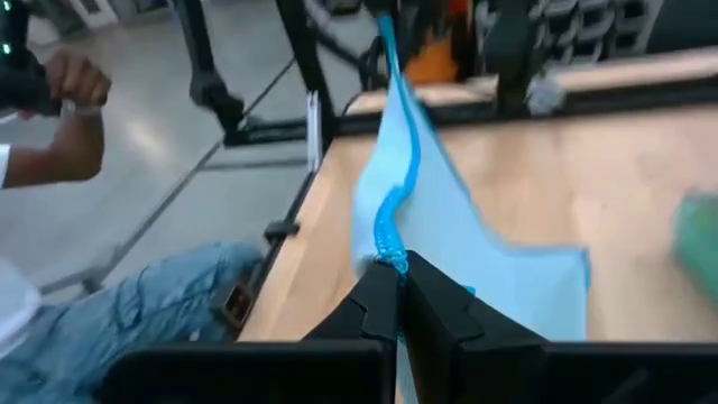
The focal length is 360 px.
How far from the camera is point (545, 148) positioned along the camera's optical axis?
1.917 ft

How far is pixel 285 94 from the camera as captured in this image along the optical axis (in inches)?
120.17

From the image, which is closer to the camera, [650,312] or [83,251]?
[650,312]

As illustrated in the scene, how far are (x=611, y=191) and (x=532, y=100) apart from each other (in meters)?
0.22

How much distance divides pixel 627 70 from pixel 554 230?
436mm

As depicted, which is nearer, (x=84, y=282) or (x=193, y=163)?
(x=84, y=282)

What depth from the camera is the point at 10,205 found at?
110.18 inches

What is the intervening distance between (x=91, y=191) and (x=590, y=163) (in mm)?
3167

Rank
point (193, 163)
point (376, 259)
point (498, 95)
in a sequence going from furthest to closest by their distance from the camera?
1. point (193, 163)
2. point (498, 95)
3. point (376, 259)

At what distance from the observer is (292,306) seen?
0.48 metres

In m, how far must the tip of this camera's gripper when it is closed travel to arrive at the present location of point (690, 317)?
0.41

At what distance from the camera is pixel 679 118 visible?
55.9cm

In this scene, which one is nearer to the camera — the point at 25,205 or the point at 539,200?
the point at 539,200

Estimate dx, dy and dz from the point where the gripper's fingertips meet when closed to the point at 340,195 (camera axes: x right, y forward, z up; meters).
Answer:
(-0.045, 0.518, 0.032)

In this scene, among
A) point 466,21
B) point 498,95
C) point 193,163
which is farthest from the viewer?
point 193,163

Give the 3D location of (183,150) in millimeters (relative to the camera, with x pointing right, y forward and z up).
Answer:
(-1364, 2778, 404)

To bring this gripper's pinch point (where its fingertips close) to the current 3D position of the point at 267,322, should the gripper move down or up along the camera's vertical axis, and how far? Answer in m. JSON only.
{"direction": "down", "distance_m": 0.137}

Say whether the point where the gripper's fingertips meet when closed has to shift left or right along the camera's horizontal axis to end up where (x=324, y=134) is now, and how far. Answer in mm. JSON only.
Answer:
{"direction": "left", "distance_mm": 86}

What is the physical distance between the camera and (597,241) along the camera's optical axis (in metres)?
0.44

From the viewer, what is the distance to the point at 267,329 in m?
0.47

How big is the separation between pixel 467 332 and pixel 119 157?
3.57 m

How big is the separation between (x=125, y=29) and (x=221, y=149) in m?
3.79

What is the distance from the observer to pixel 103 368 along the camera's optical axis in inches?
30.66

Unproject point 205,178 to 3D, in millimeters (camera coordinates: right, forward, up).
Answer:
(-1027, 2400, 162)

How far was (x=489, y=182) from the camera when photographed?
0.56 m

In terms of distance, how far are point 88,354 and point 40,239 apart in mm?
2158

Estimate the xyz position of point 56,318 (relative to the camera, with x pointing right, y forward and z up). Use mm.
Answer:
(-684, 806, -258)
